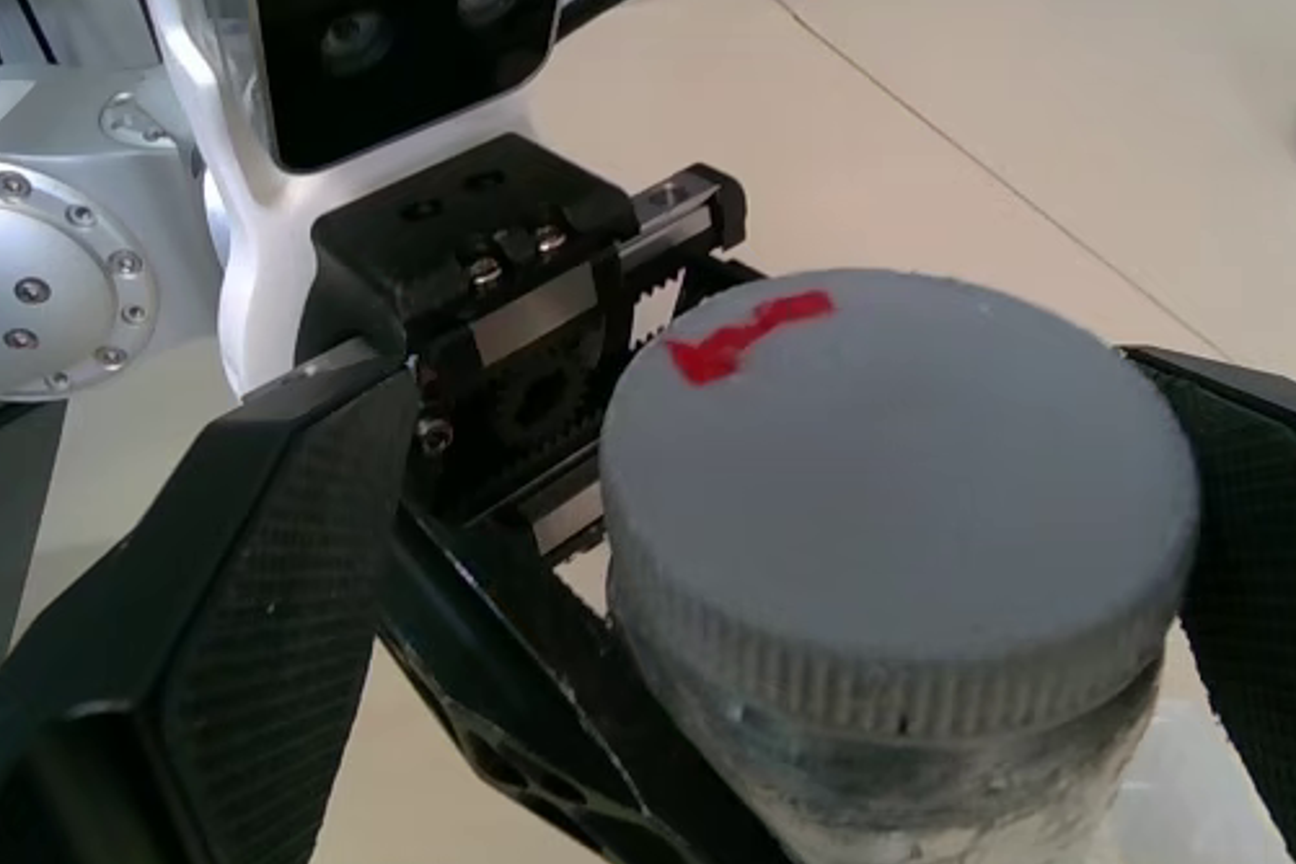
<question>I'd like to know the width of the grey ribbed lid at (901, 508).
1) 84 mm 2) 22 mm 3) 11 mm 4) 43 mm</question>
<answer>4) 43 mm</answer>
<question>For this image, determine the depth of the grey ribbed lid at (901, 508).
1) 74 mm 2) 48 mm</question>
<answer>1) 74 mm</answer>
